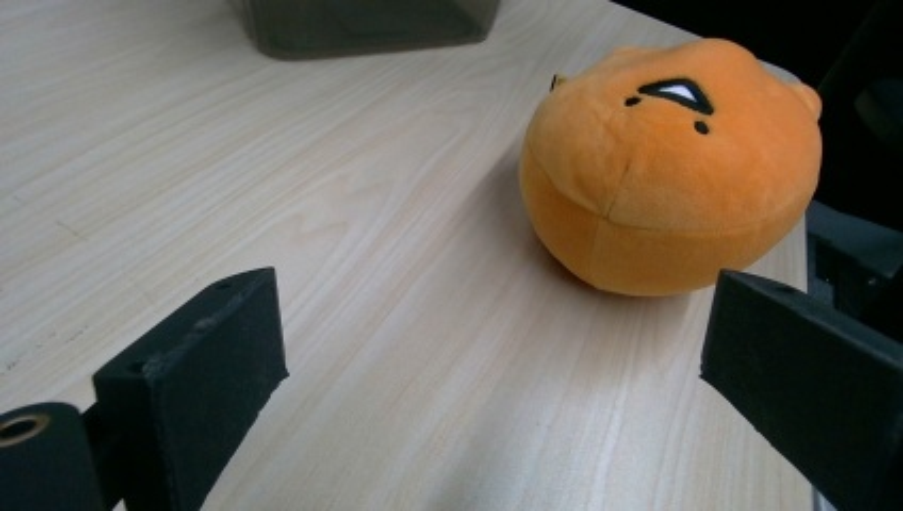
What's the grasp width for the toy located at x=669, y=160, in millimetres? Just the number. 118
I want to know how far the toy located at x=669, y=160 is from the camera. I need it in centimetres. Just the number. 16.4
